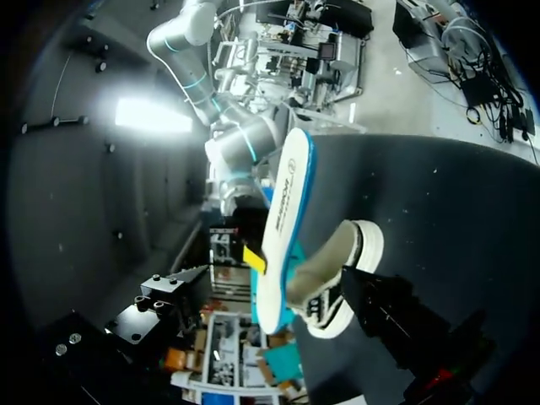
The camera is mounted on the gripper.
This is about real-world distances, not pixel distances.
Straight-line distance, the spot at pixel (x=231, y=110) to the spot at pixel (x=296, y=89): 10.1 feet.
The distance between the lens and the spot at pixel (x=181, y=184) is 13.8 feet.
From the lens, the spot at pixel (x=137, y=150) is about 7.5 feet away.
In this photo, of the spot at pixel (x=231, y=110) and the spot at pixel (x=281, y=229), the one closer to the camera is the spot at pixel (x=281, y=229).
Looking at the spot at pixel (x=173, y=251) and the spot at pixel (x=296, y=89), the one further back is the spot at pixel (x=173, y=251).
The actual distance between the spot at pixel (x=137, y=150) and the spot at pixel (x=166, y=92) is close to 4.3 feet.
